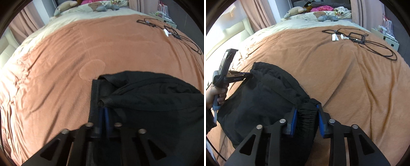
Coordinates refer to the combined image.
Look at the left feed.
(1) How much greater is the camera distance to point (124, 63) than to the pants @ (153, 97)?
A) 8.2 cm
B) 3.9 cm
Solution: B
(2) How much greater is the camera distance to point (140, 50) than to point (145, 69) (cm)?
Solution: 2.3 cm
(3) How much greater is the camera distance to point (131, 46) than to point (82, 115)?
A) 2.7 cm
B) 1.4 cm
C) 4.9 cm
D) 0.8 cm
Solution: C
